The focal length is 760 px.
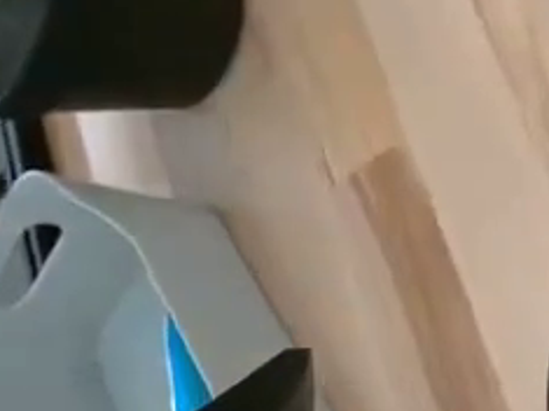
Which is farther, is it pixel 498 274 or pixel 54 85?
pixel 54 85

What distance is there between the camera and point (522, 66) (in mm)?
246

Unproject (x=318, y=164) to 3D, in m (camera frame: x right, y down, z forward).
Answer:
(0.019, -0.016, 0.309)

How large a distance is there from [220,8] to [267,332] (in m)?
0.140

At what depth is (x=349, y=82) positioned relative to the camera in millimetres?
300

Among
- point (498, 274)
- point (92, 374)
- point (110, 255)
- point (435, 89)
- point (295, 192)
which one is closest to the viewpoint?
point (498, 274)

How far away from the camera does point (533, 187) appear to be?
0.239 meters

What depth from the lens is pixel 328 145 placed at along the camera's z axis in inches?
12.06

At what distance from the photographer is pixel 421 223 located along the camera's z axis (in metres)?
0.271

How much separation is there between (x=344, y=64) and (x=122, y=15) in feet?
0.280

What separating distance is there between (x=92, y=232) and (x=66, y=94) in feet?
0.237

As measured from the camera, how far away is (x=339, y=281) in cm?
29.8

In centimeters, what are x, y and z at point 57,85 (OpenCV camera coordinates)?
(-7.9, -4.4, 29.4)

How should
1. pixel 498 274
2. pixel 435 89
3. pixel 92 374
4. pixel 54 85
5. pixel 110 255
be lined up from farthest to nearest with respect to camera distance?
pixel 92 374 → pixel 110 255 → pixel 54 85 → pixel 435 89 → pixel 498 274

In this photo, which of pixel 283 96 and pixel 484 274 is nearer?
pixel 484 274

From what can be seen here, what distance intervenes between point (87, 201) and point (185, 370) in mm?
77

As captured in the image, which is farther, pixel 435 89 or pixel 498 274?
pixel 435 89

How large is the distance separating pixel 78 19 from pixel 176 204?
9.1 cm

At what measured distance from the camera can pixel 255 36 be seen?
34.1 centimetres

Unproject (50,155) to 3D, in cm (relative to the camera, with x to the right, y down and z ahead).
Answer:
(-12.9, -2.9, 46.4)

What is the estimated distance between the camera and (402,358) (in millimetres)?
274

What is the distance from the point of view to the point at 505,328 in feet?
0.801

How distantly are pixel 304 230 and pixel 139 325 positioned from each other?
0.121 m
